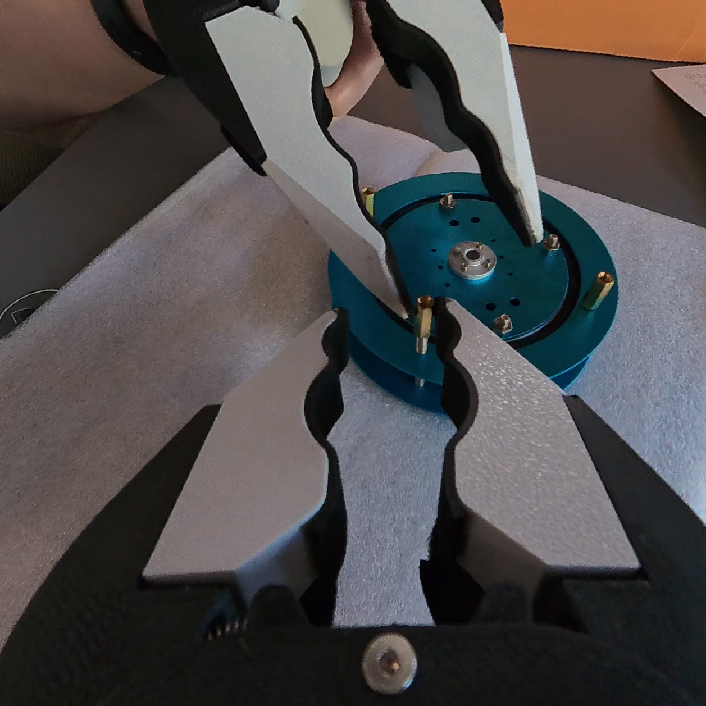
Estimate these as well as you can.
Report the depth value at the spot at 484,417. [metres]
0.088

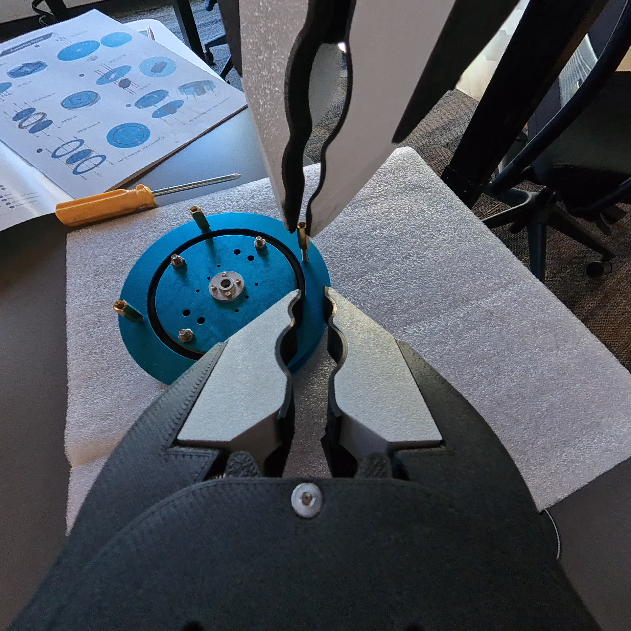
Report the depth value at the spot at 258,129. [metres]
0.106

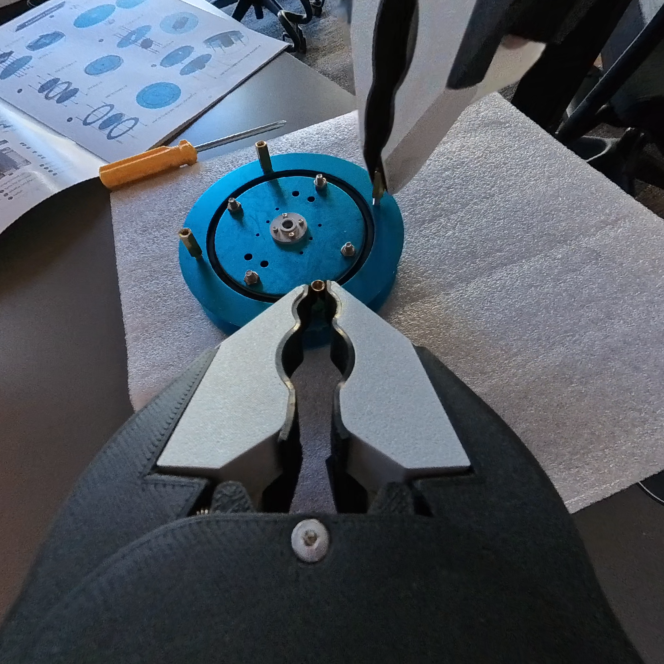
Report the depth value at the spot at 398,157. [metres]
0.140

